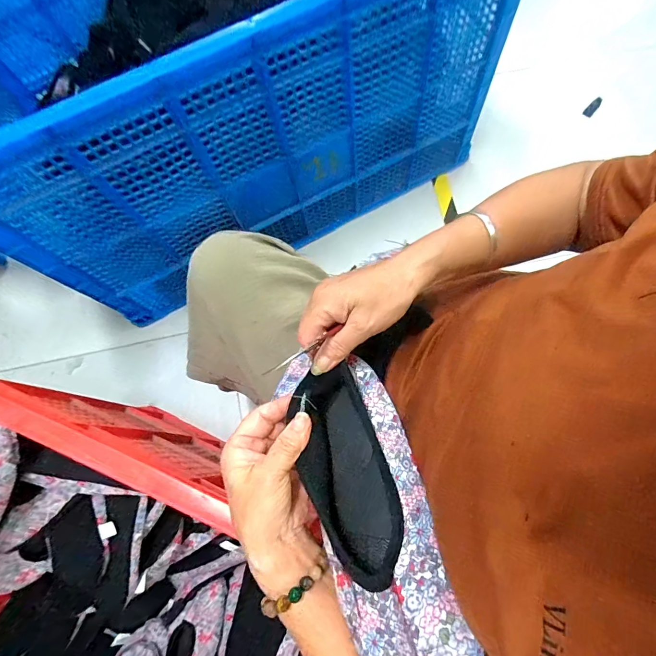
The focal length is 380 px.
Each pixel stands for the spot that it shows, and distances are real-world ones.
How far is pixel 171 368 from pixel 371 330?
85.8 centimetres

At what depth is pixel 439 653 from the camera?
0.214 metres

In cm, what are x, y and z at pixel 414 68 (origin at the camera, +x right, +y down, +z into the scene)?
(17.0, -49.3, 76.2)

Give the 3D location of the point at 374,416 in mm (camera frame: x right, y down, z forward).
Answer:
(38, 72, 298)

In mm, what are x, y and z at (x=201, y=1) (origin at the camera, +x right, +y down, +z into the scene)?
(-263, -693, 903)

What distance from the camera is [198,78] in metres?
0.608

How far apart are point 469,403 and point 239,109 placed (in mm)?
640

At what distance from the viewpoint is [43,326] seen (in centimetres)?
107.3

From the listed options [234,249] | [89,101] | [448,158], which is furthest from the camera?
[448,158]

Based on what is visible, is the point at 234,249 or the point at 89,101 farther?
the point at 89,101

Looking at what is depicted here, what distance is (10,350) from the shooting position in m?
1.064

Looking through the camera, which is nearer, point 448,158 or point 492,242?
point 492,242

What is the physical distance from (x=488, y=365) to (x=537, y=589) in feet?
0.424

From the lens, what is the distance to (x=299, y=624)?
0.845 ft

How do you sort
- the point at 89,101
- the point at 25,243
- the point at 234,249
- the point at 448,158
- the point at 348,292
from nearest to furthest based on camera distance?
the point at 348,292 → the point at 234,249 → the point at 89,101 → the point at 25,243 → the point at 448,158

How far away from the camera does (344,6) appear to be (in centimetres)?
61.7

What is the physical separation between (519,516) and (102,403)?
0.761 m

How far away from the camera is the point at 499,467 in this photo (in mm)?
208

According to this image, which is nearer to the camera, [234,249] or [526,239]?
[526,239]

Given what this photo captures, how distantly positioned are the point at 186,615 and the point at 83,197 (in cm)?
73.9

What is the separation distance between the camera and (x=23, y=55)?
1134 millimetres

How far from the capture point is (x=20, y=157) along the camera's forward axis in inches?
22.96

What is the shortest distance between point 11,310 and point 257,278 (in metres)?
1.028
